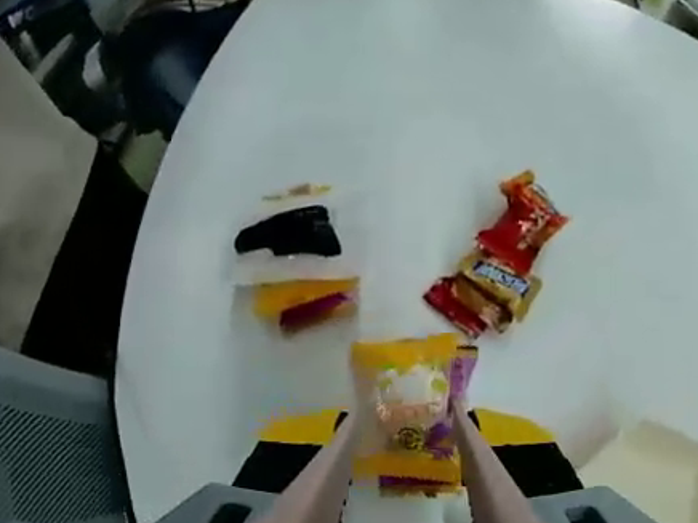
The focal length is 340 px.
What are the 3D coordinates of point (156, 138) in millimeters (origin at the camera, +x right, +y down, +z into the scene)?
(-825, -493, 1180)

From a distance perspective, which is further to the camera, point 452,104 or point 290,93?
point 290,93

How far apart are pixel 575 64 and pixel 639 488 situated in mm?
408

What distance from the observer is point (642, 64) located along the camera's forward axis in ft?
0.89

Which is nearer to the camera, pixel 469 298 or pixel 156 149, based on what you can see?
pixel 469 298

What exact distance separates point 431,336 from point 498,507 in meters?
0.13

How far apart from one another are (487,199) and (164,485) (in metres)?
0.29

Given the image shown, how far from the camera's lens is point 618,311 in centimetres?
16.6

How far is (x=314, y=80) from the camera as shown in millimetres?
274

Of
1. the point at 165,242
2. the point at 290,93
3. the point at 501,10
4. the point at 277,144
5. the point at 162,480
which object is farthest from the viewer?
the point at 501,10

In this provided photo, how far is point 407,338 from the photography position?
180 mm

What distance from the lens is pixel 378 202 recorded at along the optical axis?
215mm

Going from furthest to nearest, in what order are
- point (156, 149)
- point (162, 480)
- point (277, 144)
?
1. point (156, 149)
2. point (277, 144)
3. point (162, 480)

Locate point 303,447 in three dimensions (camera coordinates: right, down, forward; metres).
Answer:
(-0.014, 0.049, 0.079)

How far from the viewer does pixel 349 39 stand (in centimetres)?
30.0

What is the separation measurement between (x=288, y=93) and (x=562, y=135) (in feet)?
0.78

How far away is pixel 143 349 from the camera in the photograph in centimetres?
19.5

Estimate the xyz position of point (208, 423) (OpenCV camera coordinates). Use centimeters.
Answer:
(-8.7, 9.5, 17.4)

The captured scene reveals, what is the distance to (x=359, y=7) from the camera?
0.33 metres

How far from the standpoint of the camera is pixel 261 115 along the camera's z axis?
26.1 centimetres

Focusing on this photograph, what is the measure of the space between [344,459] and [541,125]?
27.5cm

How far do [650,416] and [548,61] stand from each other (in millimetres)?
349

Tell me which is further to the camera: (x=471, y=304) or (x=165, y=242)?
(x=165, y=242)
